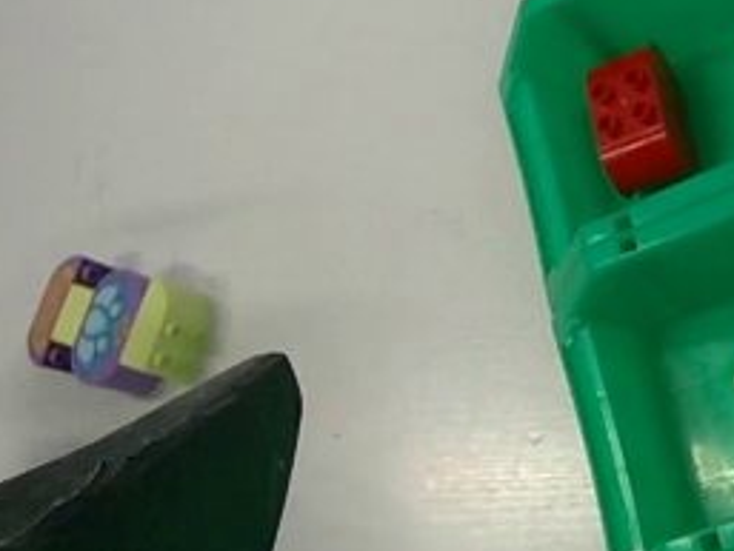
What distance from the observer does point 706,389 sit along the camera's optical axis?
44.3 centimetres

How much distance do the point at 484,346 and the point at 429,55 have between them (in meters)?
0.164

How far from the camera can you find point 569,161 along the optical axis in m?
0.480

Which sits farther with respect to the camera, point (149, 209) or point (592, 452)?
point (149, 209)

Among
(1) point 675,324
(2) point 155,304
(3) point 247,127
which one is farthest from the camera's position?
(3) point 247,127

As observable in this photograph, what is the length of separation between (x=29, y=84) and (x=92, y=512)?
72.4cm

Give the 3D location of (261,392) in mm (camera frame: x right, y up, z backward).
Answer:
(-12, -14, -142)

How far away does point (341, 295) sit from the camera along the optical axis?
0.576 m

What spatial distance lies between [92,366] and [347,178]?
16.3cm

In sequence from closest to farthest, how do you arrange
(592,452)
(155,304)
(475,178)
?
1. (592,452)
2. (475,178)
3. (155,304)

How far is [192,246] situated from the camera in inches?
25.50

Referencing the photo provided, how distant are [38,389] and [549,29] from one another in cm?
38.0

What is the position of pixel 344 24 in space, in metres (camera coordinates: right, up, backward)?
(-0.011, 0.139, -0.629)

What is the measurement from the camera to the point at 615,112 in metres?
0.464

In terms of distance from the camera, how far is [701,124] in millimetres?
478

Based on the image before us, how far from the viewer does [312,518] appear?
548mm

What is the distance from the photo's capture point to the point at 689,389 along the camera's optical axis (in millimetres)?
447

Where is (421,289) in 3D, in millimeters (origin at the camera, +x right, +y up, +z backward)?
(27, -7, -548)

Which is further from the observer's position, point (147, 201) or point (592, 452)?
point (147, 201)

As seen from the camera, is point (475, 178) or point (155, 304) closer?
point (475, 178)

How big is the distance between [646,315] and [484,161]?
0.138 m

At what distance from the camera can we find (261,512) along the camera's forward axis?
143mm

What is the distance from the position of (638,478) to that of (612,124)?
0.487 ft
